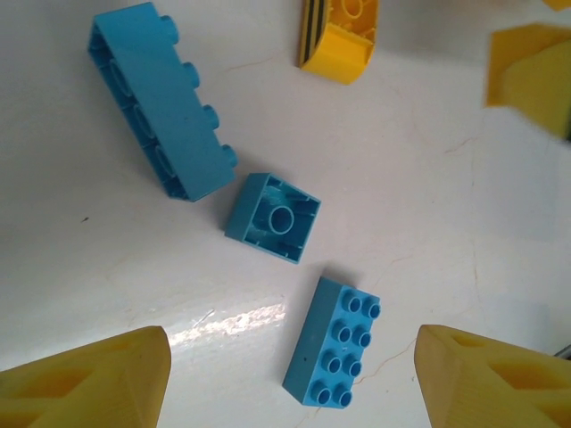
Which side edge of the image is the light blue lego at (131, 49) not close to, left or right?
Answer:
Right
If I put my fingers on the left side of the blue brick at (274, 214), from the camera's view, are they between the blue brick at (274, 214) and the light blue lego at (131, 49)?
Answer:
Yes
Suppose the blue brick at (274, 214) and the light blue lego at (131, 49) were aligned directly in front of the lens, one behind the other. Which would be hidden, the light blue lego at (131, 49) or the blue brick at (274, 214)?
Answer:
The blue brick
